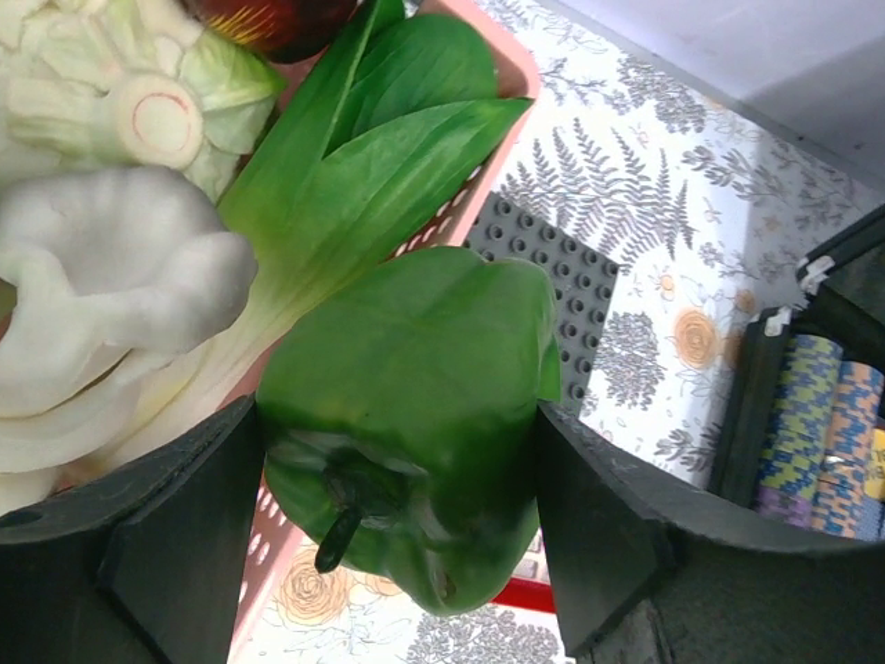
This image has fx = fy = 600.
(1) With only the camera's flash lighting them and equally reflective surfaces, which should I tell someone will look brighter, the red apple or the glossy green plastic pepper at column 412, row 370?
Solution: The glossy green plastic pepper
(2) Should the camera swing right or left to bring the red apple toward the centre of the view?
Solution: Left
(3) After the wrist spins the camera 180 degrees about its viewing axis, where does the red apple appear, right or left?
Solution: Right
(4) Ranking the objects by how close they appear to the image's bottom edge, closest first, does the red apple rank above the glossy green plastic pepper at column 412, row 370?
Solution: No
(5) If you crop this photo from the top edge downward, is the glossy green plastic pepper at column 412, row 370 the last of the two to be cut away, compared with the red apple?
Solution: Yes
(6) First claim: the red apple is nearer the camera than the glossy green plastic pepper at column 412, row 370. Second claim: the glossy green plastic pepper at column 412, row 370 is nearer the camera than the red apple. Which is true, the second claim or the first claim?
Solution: The second claim
